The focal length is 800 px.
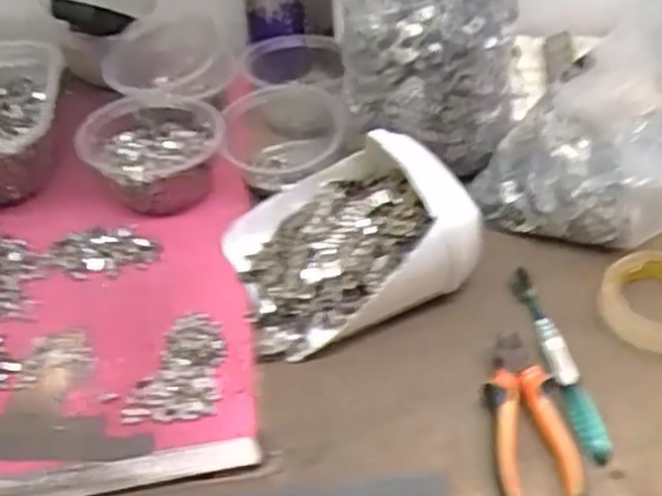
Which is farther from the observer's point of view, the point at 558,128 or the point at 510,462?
the point at 558,128

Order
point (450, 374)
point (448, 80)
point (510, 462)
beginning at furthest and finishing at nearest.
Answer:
point (448, 80), point (450, 374), point (510, 462)

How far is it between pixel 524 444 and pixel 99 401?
294 mm

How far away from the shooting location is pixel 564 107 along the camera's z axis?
0.70 m

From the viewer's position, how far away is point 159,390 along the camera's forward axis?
57.6 centimetres

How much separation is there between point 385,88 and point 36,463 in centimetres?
37.9

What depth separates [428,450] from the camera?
540 mm

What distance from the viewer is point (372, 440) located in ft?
1.82

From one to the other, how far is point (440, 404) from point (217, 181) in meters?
0.28

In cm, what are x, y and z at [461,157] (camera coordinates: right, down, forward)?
(11.7, -8.0, 71.1)

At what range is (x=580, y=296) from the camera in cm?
61.6

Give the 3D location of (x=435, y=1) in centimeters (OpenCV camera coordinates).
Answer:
(8.5, -19.9, 65.4)

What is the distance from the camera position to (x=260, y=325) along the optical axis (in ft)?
2.04

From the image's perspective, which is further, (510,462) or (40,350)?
(40,350)

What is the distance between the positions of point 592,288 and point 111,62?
51.4cm

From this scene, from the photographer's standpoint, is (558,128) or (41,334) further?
(558,128)

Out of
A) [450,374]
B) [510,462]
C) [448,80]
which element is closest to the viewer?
[510,462]

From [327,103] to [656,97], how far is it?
1.012 ft

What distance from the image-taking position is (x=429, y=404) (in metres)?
0.57

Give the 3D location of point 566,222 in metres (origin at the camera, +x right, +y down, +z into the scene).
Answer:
(0.201, -0.022, 0.667)

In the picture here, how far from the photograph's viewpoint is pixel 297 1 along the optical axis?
0.87 metres

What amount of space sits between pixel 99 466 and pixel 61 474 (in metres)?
0.02

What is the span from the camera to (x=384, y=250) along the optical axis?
635 mm
